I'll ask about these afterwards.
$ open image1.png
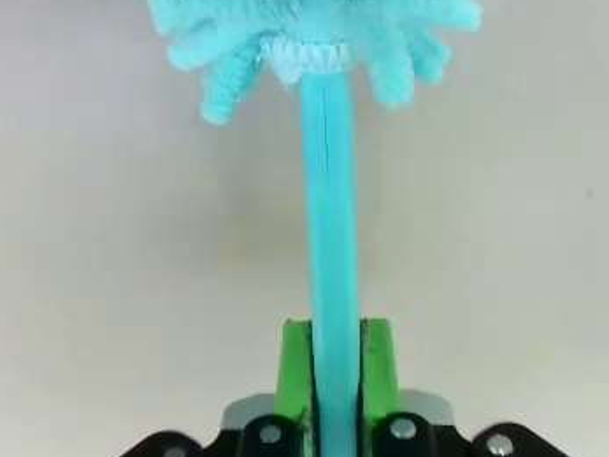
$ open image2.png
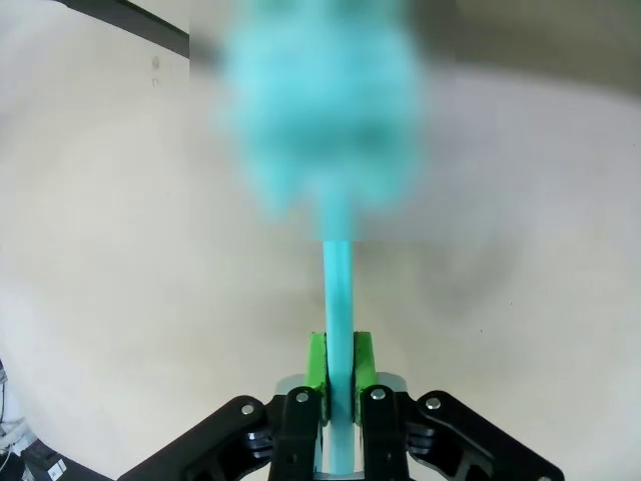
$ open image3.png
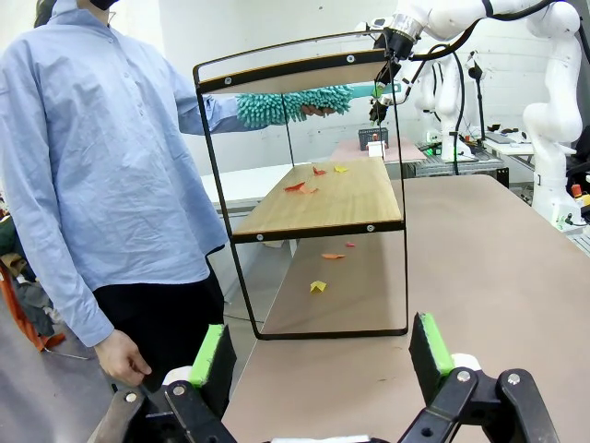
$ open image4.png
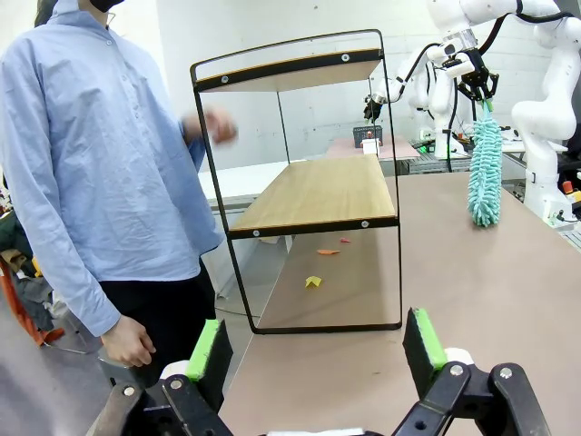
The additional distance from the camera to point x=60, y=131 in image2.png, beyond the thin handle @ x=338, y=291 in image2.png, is 0.134 m.
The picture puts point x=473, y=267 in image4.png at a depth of 0.503 m.
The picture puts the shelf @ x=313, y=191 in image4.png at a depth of 0.484 m.
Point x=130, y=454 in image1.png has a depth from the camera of 0.099 m.
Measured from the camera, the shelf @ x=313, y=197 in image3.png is 0.468 m away.
